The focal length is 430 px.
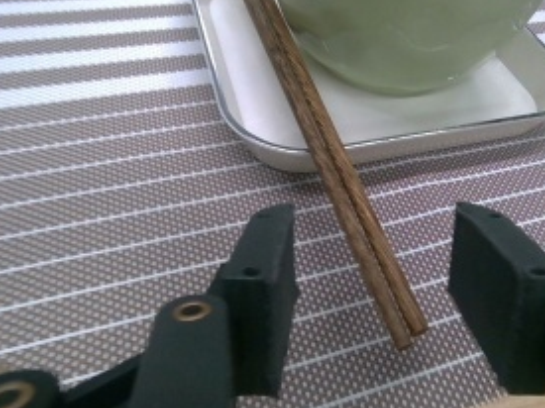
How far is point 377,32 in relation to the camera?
0.148 metres

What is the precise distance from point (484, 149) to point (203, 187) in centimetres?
11.5

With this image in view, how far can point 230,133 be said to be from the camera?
0.175 metres

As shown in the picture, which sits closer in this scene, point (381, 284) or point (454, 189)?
point (381, 284)

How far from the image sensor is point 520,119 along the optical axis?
6.15 inches

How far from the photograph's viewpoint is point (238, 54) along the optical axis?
202 mm

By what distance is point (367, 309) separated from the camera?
0.130m

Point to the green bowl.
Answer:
(405, 24)

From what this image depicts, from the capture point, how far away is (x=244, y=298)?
0.244ft

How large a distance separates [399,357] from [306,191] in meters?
0.067

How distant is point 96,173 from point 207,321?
0.112m

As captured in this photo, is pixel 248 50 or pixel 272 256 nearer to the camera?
pixel 272 256

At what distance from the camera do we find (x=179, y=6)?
0.755 ft

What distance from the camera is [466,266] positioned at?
0.089 meters

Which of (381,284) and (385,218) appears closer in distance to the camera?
(381,284)

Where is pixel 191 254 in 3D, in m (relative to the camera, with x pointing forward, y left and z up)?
(0.142, 0.025, -0.016)

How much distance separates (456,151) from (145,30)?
6.14 inches

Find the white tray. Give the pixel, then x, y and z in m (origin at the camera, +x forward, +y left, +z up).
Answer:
(464,109), at (0.181, -0.085, 0.042)

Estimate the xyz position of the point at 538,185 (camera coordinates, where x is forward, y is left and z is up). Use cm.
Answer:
(16.0, -10.6, 0.8)

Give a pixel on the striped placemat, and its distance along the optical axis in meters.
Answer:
[58, 175], 0.162 meters
